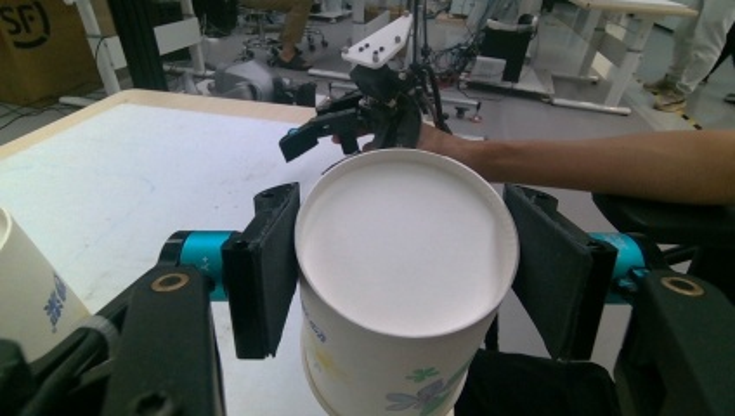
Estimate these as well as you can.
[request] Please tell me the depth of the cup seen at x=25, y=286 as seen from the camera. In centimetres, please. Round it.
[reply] The cup seen at x=25, y=286 sits about 8 cm away.
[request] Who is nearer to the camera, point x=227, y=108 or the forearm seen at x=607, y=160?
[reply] The forearm seen at x=607, y=160, by the look of it.
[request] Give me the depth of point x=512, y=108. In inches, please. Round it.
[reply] Close to 92 in.
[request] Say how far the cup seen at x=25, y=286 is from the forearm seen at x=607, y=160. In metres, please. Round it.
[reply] Close to 0.42 m.
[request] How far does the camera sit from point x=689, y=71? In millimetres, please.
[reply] 2422 mm.
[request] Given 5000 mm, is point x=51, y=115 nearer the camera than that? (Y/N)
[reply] Y
